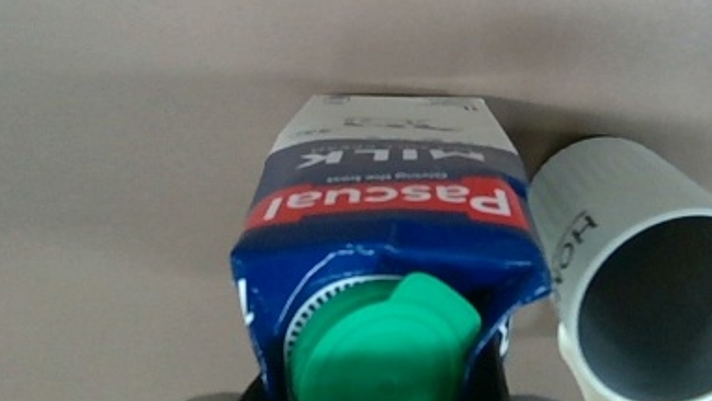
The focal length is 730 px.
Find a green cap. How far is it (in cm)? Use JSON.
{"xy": [381, 370], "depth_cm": 12.2}
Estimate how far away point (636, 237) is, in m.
0.337
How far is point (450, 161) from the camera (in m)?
0.173
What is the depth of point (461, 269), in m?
0.130
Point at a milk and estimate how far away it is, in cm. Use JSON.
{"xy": [392, 222], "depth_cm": 13.6}
